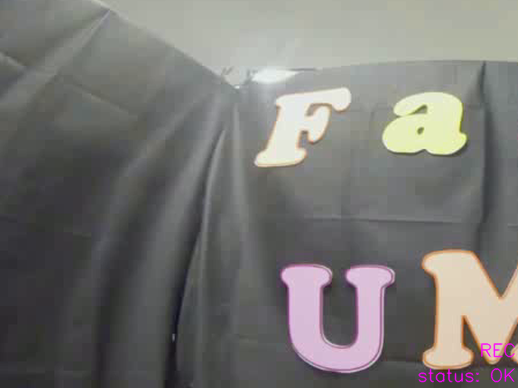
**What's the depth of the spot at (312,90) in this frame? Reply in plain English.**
It's 133.7 centimeters away.

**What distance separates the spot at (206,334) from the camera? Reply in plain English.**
Roughly 102.5 centimeters from the viewpoint.

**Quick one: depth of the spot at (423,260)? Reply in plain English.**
Somewhere near 82.5 centimeters.

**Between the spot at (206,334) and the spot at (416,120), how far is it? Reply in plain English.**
It's about 92.3 centimeters.

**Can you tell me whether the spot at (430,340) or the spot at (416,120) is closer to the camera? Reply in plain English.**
Pretty sure it's the spot at (430,340).

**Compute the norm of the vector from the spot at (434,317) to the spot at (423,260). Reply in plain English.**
Roughly 16.4 centimeters in a straight line.

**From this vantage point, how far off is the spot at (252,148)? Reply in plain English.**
Roughly 132.1 centimeters from the viewpoint.

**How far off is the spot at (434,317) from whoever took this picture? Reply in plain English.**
About 74.5 centimeters.

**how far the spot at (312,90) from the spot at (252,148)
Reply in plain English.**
31.2 centimeters

